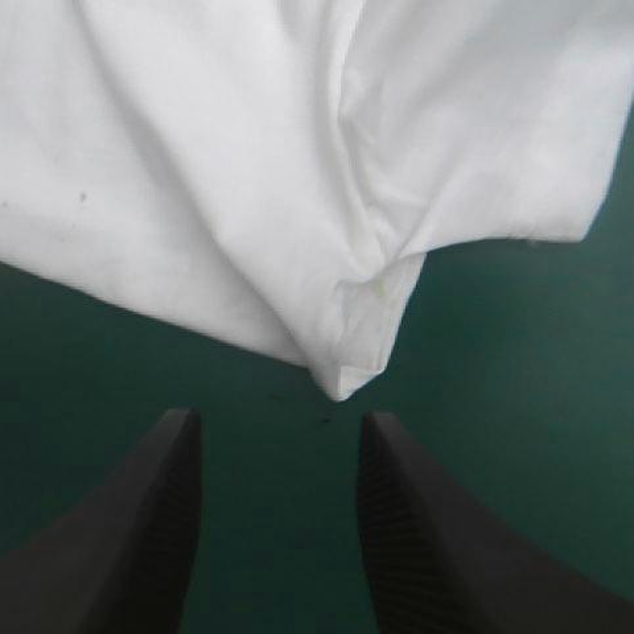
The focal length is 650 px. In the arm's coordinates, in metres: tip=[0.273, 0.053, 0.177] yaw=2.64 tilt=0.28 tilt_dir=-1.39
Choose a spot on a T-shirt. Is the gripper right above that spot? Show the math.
T-shirt: at (248, 145)
Spot straight below the gripper: (321, 359)
Offset right in the image ≈ -0.027 m
Offset up in the image ≈ 0.063 m
Image right, in the arm's axes = (cos(yaw), sin(yaw)) = (cos(2.64), sin(2.64)) = (-0.877, 0.481)
Image up, in the arm's axes = (-sin(yaw), cos(yaw)) = (-0.481, -0.877)
Move = offset right × image right + offset up × image up = -0.027 × (-0.877, 0.481) + 0.063 × (-0.481, -0.877) = (-0.007, -0.068) m
Goal = tip + move = (0.273, 0.053) + (-0.007, -0.068) = (0.266, -0.015) m
Distance to move = √((-0.007)² + (-0.068)²) = 0.068 m
Lined up (within 0.02 m)? 0.068 ≥ 0.02, so no
